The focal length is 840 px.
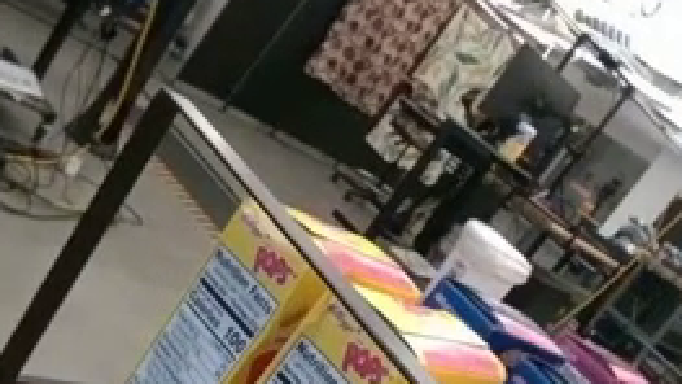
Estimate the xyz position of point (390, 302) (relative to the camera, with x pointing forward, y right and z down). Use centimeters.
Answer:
(28.1, 1.7, 3.7)

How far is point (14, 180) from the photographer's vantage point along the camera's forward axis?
2599mm

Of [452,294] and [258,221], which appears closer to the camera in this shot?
[258,221]

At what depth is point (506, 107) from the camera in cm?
374.5

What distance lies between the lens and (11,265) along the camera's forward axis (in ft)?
7.00

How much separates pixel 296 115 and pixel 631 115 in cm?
181.5

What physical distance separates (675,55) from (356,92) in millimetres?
1663

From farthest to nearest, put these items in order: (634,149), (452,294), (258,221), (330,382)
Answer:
(634,149)
(452,294)
(258,221)
(330,382)

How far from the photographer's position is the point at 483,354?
0.994 feet

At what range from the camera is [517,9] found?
459.3 cm

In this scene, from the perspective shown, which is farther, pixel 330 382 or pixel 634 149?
pixel 634 149

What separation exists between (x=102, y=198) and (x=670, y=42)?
4.41 meters

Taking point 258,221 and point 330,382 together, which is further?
point 258,221

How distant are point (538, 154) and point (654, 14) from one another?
3.848 ft

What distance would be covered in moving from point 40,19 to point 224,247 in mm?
3887

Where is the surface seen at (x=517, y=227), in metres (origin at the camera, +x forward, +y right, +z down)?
(4.360, 0.912, 0.188)

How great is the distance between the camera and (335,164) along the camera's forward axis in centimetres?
498.2

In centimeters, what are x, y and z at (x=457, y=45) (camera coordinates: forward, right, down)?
(468.0, 63.1, -77.6)

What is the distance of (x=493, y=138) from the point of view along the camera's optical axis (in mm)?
3755

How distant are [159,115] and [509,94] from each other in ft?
11.60

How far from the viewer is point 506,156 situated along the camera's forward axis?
3.71 m

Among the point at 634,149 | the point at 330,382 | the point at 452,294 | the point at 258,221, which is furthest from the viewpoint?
the point at 634,149

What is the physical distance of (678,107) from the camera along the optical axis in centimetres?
426.6
